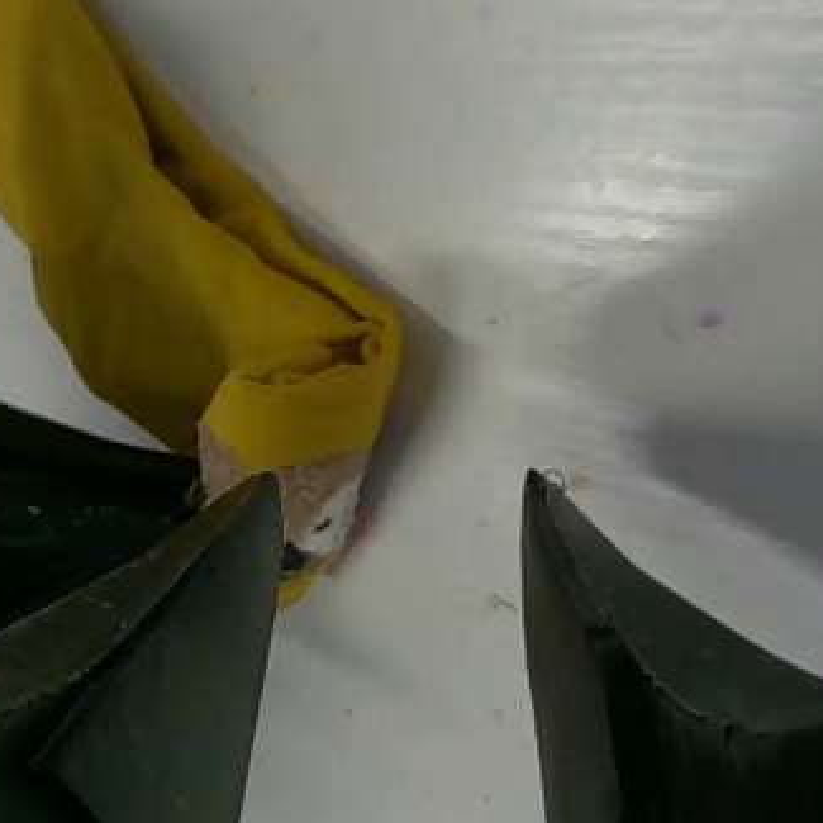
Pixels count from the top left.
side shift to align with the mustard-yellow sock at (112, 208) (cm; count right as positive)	-5.7
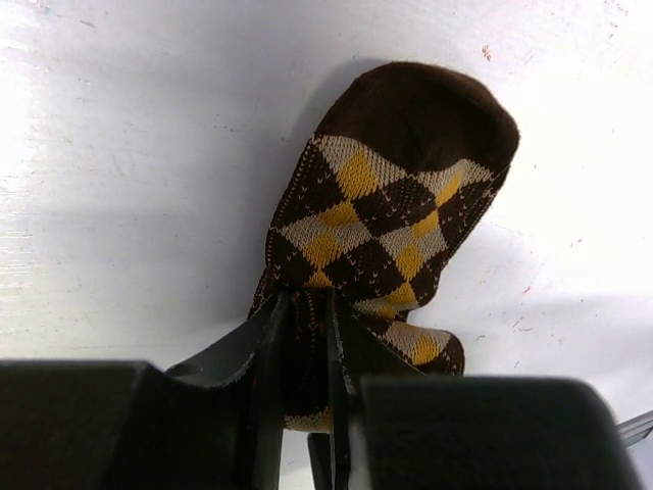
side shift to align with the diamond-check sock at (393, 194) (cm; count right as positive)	2.9
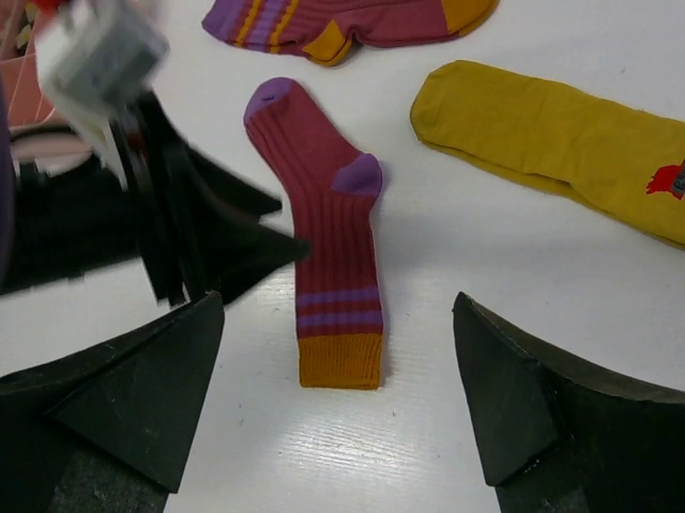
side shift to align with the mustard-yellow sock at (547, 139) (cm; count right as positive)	15.7
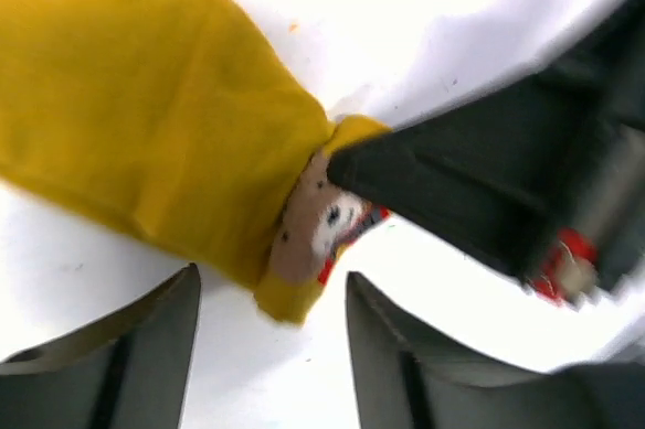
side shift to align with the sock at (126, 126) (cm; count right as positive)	-4.9
